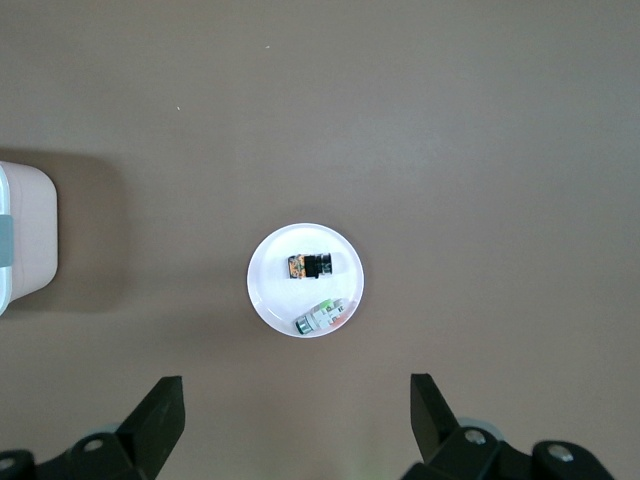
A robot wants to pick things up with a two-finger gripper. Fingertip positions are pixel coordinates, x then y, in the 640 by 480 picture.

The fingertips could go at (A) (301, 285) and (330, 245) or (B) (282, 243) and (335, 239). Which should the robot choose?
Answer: A

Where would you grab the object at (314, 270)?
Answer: [[310, 247], [312, 281]]

